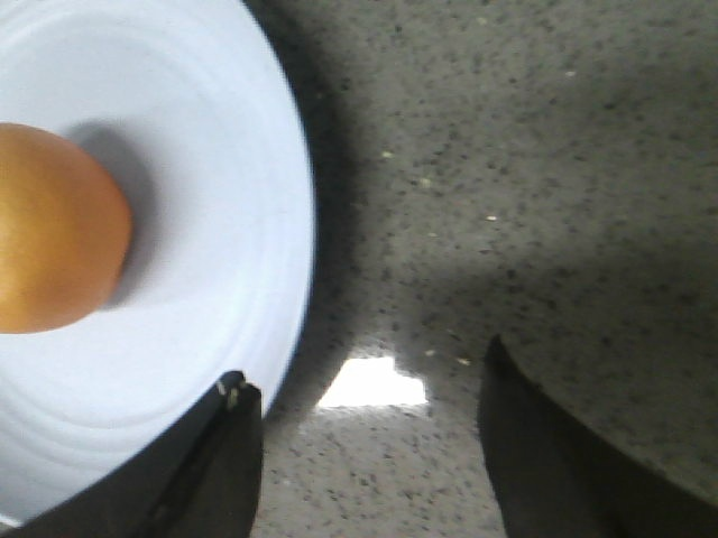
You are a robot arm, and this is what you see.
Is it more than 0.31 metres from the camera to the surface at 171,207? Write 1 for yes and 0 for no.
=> 0
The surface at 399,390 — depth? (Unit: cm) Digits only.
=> 18.8
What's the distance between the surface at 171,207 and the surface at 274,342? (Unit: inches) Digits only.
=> 3.0
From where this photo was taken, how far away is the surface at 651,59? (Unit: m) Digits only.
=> 0.169
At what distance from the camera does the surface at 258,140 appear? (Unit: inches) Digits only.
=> 7.7
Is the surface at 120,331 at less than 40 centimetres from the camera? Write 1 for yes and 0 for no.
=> 1
